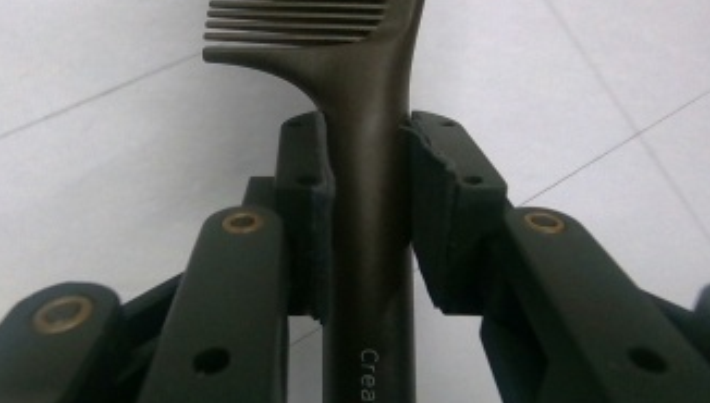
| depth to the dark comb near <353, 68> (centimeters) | 9.6 |
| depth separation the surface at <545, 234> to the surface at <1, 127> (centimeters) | 5.6 |
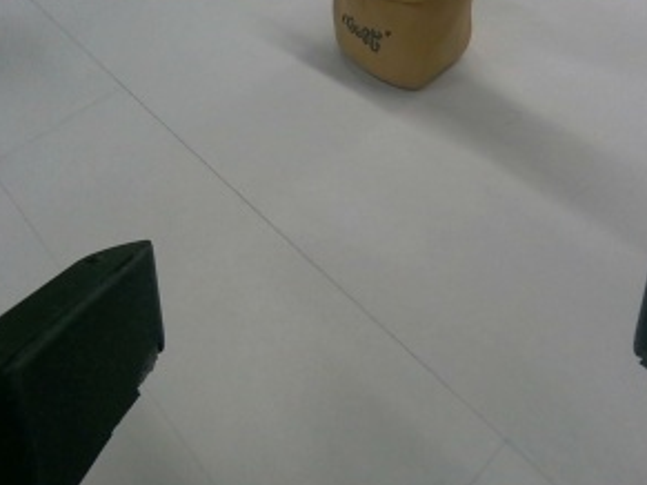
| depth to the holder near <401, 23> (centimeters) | 25.0 |
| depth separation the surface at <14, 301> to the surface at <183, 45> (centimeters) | 9.2 |
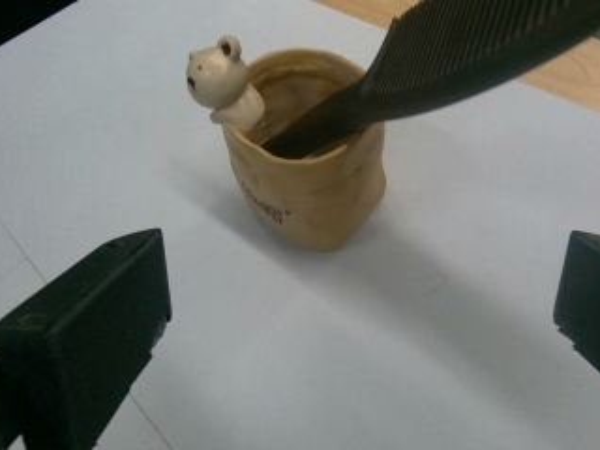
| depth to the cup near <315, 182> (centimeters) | 17.2 |
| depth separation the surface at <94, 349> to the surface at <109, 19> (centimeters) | 32.8 |
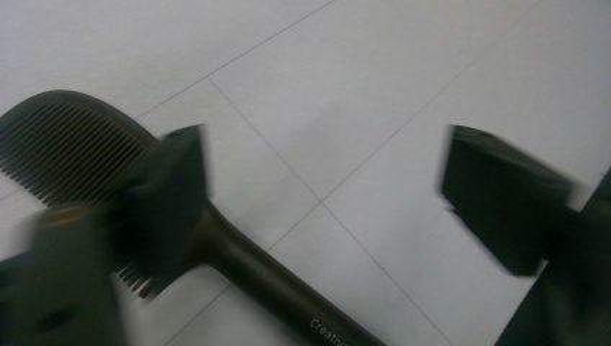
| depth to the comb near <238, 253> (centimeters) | 13.2 |
